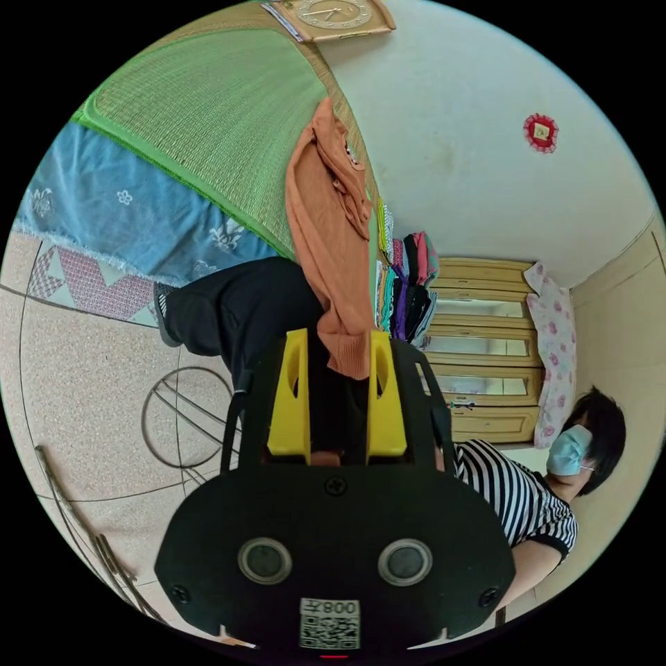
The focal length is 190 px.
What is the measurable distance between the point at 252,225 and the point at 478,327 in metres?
2.13

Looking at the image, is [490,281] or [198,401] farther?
[490,281]

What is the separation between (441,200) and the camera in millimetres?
1143

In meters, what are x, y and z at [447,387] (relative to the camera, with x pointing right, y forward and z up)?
(1.110, 1.747, -0.479)

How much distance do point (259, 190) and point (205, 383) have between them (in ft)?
2.71

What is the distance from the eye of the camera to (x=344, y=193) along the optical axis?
520 millimetres

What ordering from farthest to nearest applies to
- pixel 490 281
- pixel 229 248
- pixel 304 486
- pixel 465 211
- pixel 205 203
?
pixel 490 281 → pixel 465 211 → pixel 229 248 → pixel 205 203 → pixel 304 486

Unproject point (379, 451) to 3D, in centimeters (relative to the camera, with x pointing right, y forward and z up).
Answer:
(1.5, 6.2, -4.0)

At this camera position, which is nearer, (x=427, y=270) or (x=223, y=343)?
(x=223, y=343)

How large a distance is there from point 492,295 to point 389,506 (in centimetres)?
232.5

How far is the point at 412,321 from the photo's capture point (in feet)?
4.64

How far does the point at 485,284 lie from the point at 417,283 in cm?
87.1

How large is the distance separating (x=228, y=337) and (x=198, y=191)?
0.712 ft

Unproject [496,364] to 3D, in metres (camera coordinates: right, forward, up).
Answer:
(1.608, 1.562, -0.248)

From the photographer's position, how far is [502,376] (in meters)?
1.52

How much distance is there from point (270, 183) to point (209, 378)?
83.3 cm

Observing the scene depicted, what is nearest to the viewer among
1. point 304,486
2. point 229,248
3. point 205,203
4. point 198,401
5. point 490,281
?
point 304,486

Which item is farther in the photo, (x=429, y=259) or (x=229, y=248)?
(x=429, y=259)

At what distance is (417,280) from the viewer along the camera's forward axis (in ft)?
5.10

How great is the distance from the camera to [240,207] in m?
0.22

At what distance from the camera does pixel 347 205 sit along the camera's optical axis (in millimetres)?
561

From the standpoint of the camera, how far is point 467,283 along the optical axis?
173.1cm

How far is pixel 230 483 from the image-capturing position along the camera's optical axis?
0.04 metres
